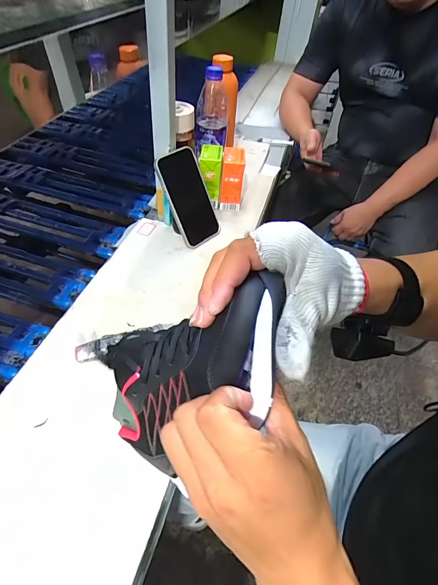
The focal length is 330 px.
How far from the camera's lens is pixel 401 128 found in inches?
35.82

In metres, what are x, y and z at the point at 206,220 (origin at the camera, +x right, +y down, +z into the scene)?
(-0.023, -0.131, 0.597)

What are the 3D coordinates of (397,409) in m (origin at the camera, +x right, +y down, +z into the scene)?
(0.616, 0.400, 1.202)

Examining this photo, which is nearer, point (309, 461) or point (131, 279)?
point (309, 461)

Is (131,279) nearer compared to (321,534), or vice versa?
(321,534)

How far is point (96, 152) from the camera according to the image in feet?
3.047

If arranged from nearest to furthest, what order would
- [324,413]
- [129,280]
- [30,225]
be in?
[129,280] < [30,225] < [324,413]

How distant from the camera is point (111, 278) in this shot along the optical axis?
0.542 m

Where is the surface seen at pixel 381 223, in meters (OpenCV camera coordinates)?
(0.459, -0.197, 0.958)

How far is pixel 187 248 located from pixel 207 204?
0.291ft

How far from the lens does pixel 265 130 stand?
95.9 cm

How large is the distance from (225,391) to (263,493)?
5.7 cm

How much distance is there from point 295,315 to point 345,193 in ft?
3.045

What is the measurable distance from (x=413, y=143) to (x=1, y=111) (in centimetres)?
111.2

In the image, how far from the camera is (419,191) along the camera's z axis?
3.002ft

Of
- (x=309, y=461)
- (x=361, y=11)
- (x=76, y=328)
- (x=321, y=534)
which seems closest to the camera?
(x=321, y=534)

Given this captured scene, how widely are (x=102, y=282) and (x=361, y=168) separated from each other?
2.810ft

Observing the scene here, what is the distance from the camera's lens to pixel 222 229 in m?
0.630

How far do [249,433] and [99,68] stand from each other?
722 mm

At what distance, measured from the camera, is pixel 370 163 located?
989 millimetres

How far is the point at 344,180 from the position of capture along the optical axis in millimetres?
1028

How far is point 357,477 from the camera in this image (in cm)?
45.3
